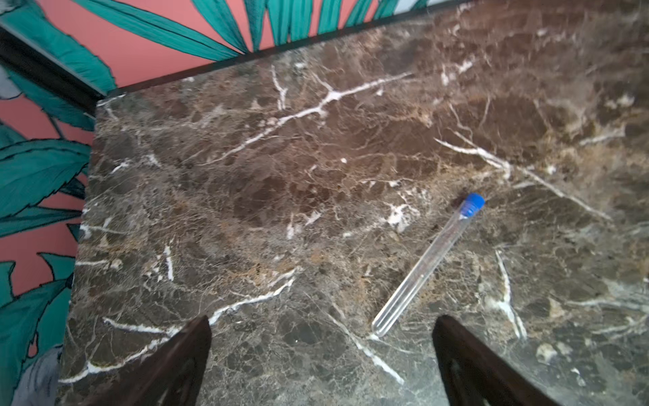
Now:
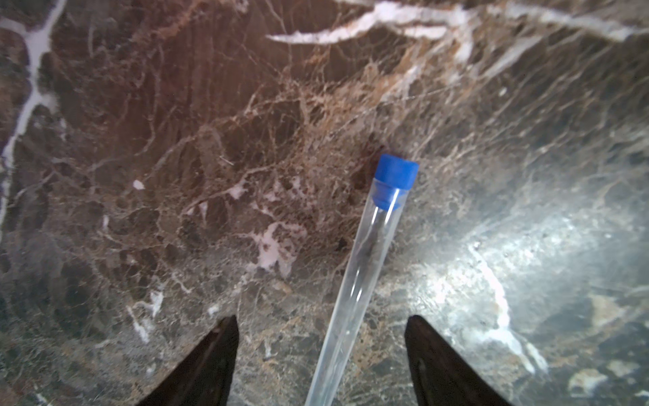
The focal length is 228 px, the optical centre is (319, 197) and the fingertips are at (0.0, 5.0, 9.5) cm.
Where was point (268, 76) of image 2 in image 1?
[428, 149]
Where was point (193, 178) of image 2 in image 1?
[374, 169]
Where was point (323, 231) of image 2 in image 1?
[428, 217]
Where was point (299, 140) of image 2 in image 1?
[432, 176]
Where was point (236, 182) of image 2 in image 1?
[394, 180]
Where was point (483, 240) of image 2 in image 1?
[503, 251]
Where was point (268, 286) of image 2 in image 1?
[387, 233]
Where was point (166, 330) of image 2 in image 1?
[307, 236]
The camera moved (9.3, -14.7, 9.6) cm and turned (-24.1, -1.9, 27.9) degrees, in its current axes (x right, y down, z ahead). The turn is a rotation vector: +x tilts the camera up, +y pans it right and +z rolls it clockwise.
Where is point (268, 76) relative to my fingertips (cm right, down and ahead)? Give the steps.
In image 1: (428, 149)
Lens distortion: small
With the camera's turn undone = (428, 149) rotated by (24.1, 1.9, -27.9) degrees = (395, -34)
Disparity in x = 395 − 268 = 127 px
Pixels from centre = 395 − 319 = 76 px
Depth = (focal length × move right − pixels from centre × move ahead) / disparity = (228 × 9.3 − 76 × 9.6) / 127 = (2120.4 − 729.6) / 127 = 1390.8 / 127 = 11.0 cm
Right of the camera ≈ -2.4 cm
Down from the camera ≈ -5.4 cm
Offset = (right, down, depth) − fingertips = (-2.4, -5.4, 11.0) − (0.0, 5.0, 9.5) = (-2.4, -10.4, 1.5) cm
Between the fingers? no
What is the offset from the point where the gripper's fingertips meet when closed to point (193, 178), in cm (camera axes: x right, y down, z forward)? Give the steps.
In image 1: (374, 169)
Lens distortion: small
With the camera's turn undone = (374, 169) rotated by (24.1, 1.9, -27.9) degrees = (343, 32)
Disparity in x = 343 − 193 = 150 px
Pixels from centre = 343 − 319 = 24 px
Depth = (focal length × move right − pixels from centre × move ahead) / disparity = (228 × 9.3 − 24 × 9.6) / 150 = (2120.4 − 230.4) / 150 = 1890 / 150 = 12.6 cm
Right of the camera = (x − centre x) × depth / focal length = (193 − 319) × 12.6 / 228 = -7.0 cm
Down from the camera = (y − centre y) × depth / focal length = (178 − 197) × 12.6 / 228 = -1.1 cm
Offset = (right, down, depth) − fingertips = (-7.0, -1.1, 12.6) − (0.0, 5.0, 9.5) = (-7.0, -6.1, 3.1) cm
Between the fingers? no
